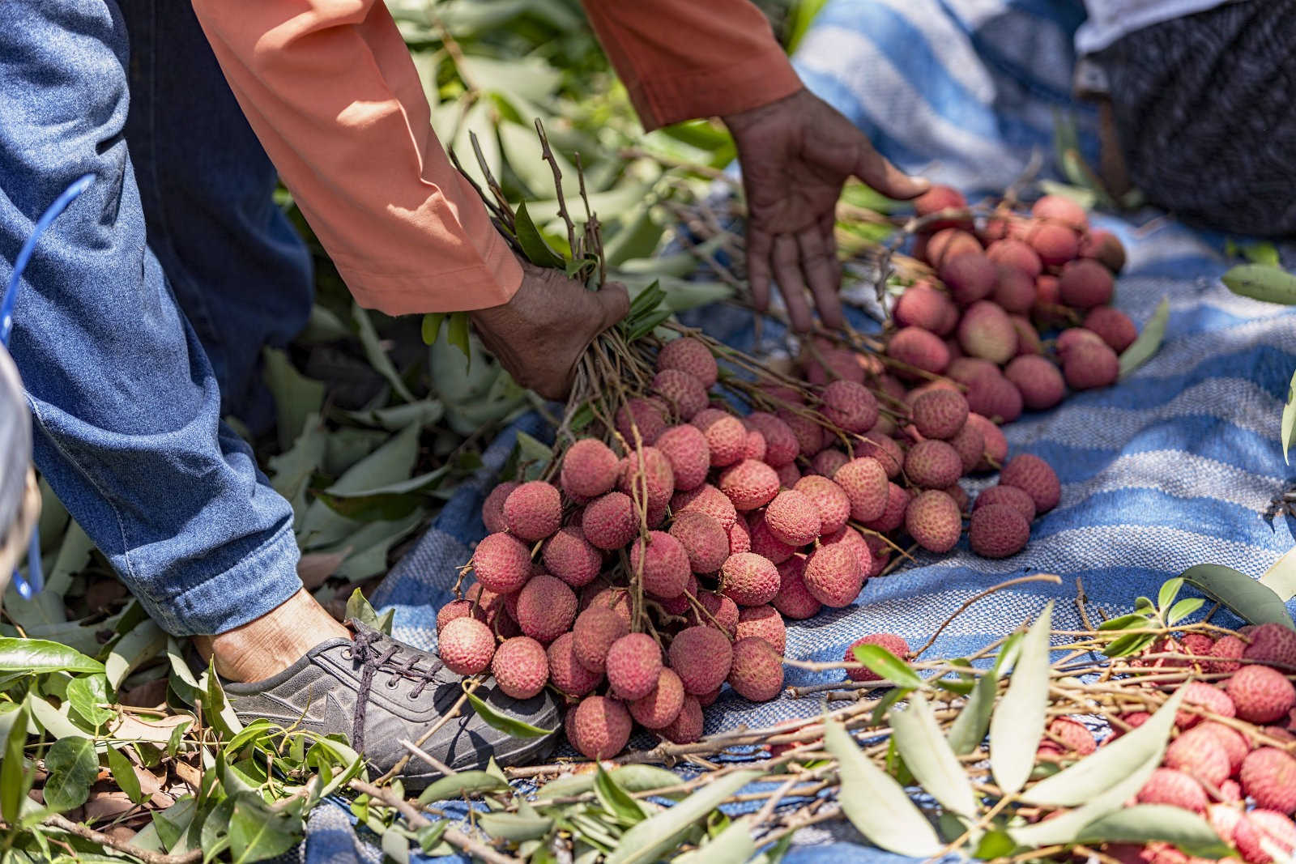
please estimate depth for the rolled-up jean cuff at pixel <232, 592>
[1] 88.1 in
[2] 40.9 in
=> 2
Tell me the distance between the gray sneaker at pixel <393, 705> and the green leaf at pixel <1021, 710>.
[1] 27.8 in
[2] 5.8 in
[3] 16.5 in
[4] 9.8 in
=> 3
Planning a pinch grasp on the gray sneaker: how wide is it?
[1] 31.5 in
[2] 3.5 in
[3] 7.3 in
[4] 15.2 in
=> 2
